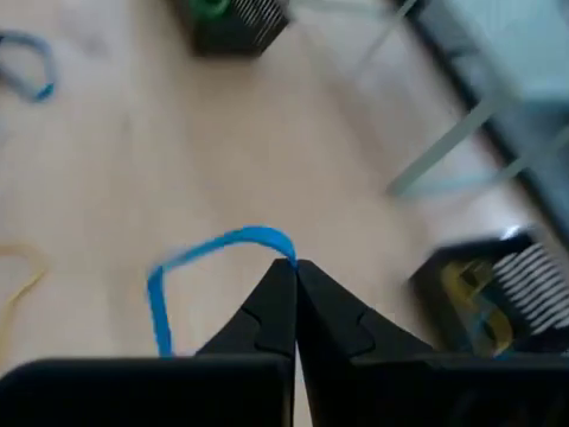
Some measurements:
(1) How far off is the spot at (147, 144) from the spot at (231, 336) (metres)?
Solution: 0.288
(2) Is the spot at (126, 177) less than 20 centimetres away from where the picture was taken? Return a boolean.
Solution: False
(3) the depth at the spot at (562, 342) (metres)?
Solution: 0.367
